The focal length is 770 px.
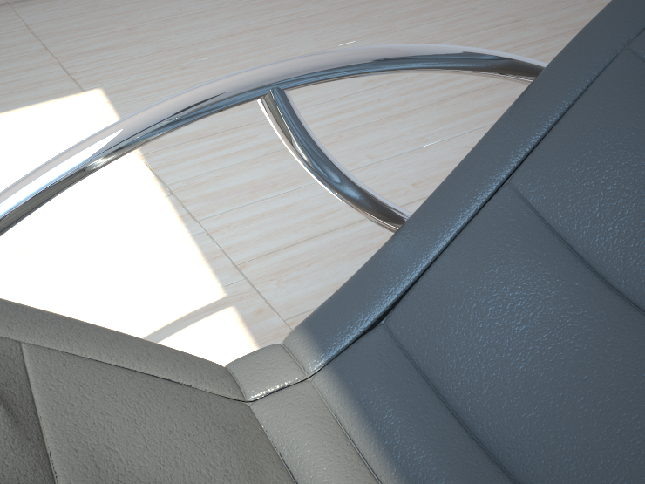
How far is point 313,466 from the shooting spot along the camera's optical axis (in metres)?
0.74

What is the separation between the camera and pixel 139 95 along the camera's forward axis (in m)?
2.79

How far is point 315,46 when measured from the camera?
3.08 m

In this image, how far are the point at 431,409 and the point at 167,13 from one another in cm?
341

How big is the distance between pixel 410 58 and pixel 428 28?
2409mm

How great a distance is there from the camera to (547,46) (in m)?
2.80

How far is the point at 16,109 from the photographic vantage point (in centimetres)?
279

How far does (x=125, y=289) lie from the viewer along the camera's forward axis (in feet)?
5.55

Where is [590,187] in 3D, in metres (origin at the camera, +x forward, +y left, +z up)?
(0.79, -0.27, 0.05)

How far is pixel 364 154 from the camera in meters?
2.17

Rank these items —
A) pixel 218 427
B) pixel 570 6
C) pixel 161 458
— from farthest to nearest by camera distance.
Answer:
pixel 570 6, pixel 218 427, pixel 161 458

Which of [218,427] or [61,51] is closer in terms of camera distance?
[218,427]

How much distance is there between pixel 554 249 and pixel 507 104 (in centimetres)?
169

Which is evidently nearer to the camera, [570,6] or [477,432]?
[477,432]

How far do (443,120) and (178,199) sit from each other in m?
0.83

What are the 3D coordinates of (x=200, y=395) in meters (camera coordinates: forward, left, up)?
(0.76, 0.12, -0.15)

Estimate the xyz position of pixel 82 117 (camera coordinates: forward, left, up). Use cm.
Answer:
(265, 83, 43)

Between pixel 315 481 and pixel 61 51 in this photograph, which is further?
pixel 61 51

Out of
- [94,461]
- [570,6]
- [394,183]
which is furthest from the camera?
[570,6]

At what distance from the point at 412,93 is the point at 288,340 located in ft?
5.89

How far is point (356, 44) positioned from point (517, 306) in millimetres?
2432

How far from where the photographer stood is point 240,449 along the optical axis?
0.72 metres

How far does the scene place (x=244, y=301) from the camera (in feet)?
5.28
